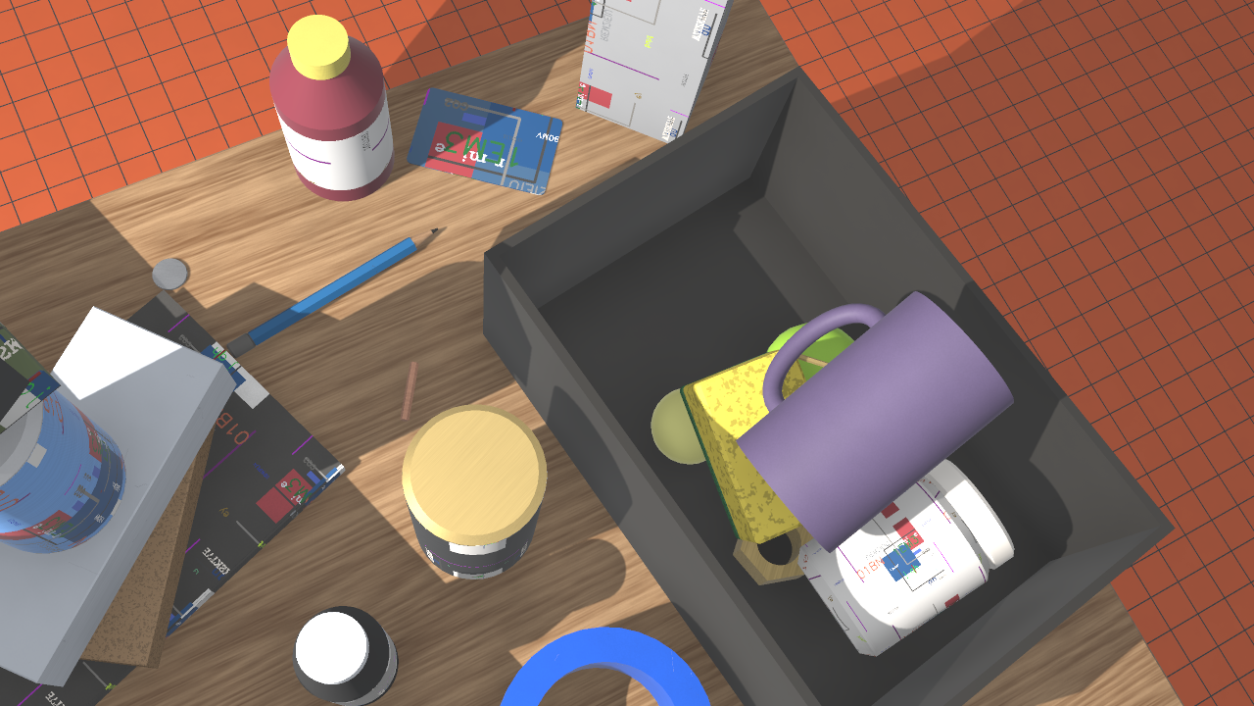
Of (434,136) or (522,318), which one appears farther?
(434,136)

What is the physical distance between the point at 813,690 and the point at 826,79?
130.3 cm

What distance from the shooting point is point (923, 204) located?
173.0 centimetres

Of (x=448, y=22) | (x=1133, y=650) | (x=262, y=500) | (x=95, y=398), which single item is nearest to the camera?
(x=95, y=398)

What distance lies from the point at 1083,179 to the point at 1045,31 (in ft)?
0.852

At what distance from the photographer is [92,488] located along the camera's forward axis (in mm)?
516

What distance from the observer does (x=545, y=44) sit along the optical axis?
748 mm

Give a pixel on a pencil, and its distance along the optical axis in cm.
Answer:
(326, 294), 66.9 cm

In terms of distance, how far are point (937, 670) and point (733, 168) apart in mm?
303

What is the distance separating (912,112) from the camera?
1778 millimetres

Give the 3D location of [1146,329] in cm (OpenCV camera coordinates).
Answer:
(75.8, -3.4, 170.8)

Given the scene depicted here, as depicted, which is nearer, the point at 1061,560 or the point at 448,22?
the point at 1061,560

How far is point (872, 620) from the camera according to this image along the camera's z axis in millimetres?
580

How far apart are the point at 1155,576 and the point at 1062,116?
704 millimetres

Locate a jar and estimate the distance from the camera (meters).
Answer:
(909, 560), 0.579 meters

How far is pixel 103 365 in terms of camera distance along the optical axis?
0.579 metres

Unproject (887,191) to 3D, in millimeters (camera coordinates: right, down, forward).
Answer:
(135, -84, 610)

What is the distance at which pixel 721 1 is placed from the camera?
59.2 centimetres

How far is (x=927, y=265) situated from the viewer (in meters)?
0.616
